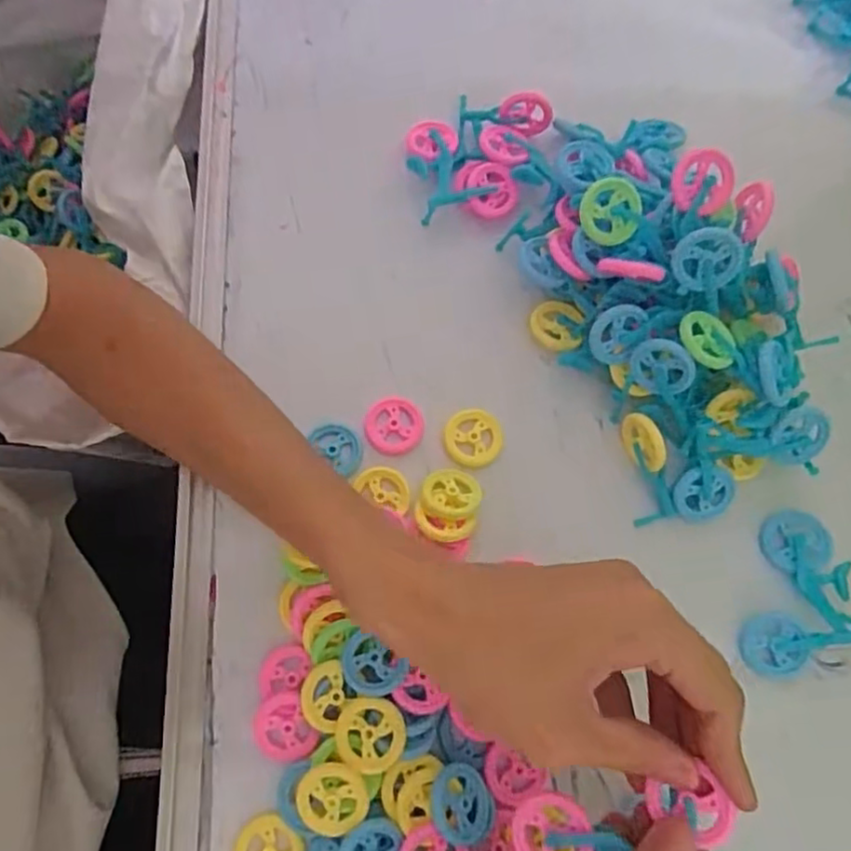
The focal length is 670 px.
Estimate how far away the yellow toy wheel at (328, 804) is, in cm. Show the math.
Opposite edges: (294, 799), (371, 799)
Real size ≈ 3.2 cm
Apparent size = 371 − 294 = 77 px
Distance = focal length × real size / apparent size = 670 × 3.2 / 77 = 27.8 cm
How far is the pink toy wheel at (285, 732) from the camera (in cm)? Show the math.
Opposite edges: (267, 697), (298, 760)
Real size ≈ 3.1 cm
Apparent size = √((298 − 267)² + (760 − 697)²) = 70 px
Distance = focal length × real size / apparent size = 670 × 3.1 / 70 = 29.7 cm
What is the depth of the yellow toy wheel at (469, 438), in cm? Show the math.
Opposite edges: (442, 438), (503, 438)
Real size ≈ 3.1 cm
Apparent size = 503 − 442 = 61 px
Distance = focal length × real size / apparent size = 670 × 3.1 / 61 = 34.0 cm
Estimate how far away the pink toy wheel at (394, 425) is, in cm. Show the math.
Opposite edges: (363, 425), (424, 425)
Real size ≈ 3.1 cm
Apparent size = 424 − 363 = 61 px
Distance = focal length × real size / apparent size = 670 × 3.1 / 61 = 34.0 cm
